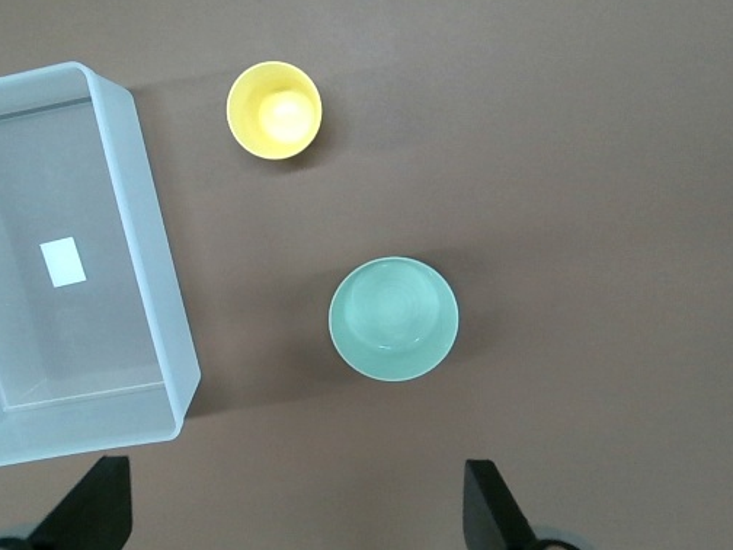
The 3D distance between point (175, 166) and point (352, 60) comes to 0.20 m.
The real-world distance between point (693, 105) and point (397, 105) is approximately 0.27 m.
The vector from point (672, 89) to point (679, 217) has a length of 0.12 m.
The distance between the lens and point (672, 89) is 0.53 m.
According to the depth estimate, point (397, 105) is 0.52 m from the camera.
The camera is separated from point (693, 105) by 0.53 m.
